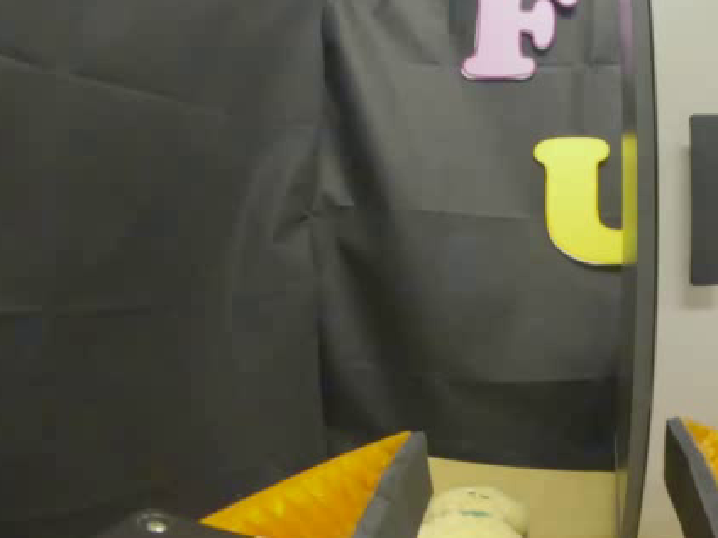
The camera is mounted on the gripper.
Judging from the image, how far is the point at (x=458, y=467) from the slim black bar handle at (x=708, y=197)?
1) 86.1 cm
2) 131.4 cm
1
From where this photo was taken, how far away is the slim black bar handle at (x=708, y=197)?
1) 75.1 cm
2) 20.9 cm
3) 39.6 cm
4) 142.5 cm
3
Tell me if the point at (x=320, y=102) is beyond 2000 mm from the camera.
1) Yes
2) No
2
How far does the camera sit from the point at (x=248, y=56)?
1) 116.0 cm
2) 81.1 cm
1
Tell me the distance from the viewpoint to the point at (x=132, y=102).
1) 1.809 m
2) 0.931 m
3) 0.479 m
2
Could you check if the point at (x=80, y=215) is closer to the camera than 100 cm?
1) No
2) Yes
2
